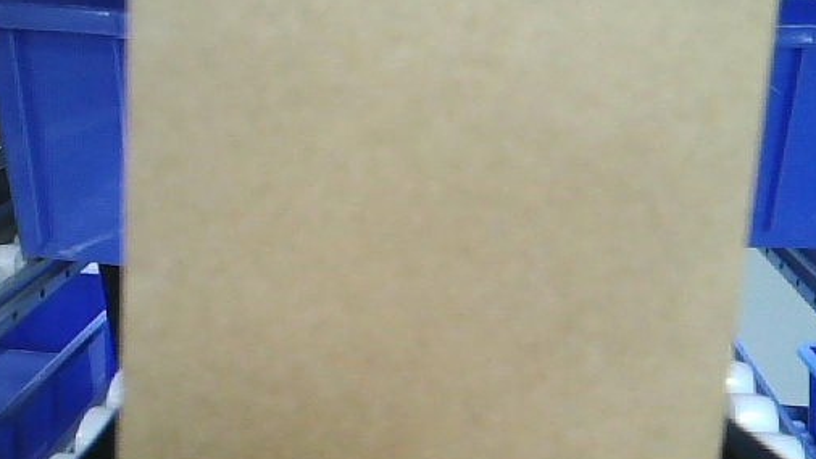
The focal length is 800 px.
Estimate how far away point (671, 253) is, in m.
0.071
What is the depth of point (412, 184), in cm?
6.8
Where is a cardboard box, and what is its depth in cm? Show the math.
Position in the image: (444, 252)
Endpoints: (124, 243), (740, 258)
Size in pixels = √((740 − 124)² + (258 − 243)²) = 616 px
Real size ≈ 5.5 cm
Depth = focal length × real size ÷ size in pixels = 800 × 5.5 ÷ 616 = 7.1 cm
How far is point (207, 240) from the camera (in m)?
0.071
